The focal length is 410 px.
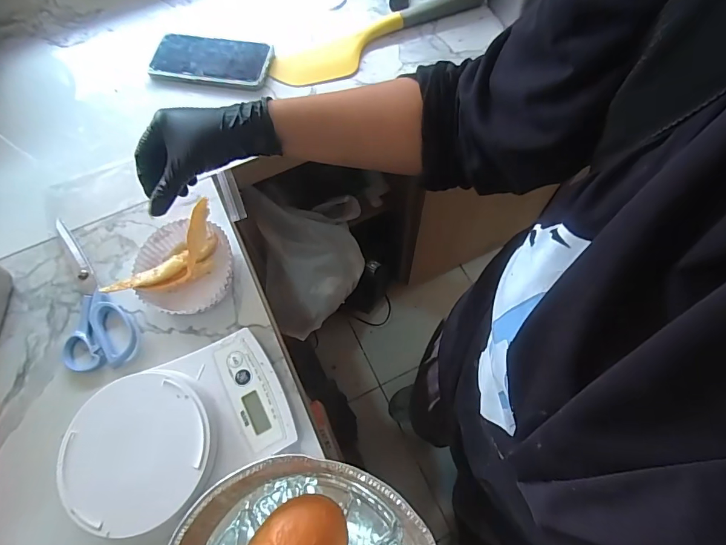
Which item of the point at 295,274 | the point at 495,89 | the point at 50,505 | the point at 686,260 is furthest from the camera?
the point at 295,274

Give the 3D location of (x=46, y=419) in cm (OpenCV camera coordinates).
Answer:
(-30.4, 14.1, 39.8)

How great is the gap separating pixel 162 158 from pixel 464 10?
48.7 centimetres

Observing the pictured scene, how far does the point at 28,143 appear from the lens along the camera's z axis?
57.0 centimetres

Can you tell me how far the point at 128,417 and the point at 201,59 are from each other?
18.25 inches

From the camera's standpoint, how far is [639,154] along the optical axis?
0.542ft

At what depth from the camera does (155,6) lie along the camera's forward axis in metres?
0.65

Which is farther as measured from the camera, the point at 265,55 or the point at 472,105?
the point at 265,55

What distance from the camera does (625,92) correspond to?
0.17 meters

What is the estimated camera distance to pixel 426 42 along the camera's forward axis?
1.928 ft

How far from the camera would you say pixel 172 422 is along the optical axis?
0.36 meters

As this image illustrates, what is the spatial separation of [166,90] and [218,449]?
469 millimetres

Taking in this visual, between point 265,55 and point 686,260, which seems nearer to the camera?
point 686,260

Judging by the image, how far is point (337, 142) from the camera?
0.37 metres

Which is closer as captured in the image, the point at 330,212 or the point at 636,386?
the point at 636,386

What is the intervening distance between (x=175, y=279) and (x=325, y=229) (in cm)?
37.0

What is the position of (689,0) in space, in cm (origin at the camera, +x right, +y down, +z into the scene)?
(10.9, -9.1, 13.9)

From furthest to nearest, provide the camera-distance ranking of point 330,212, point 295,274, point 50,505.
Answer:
point 330,212 > point 295,274 > point 50,505

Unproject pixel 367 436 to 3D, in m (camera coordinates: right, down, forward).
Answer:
(0.012, 0.452, 1.141)

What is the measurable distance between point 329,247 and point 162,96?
33.8 cm

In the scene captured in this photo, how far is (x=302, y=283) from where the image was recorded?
68.9 centimetres

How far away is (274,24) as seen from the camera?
2.218ft

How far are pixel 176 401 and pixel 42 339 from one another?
0.615 ft
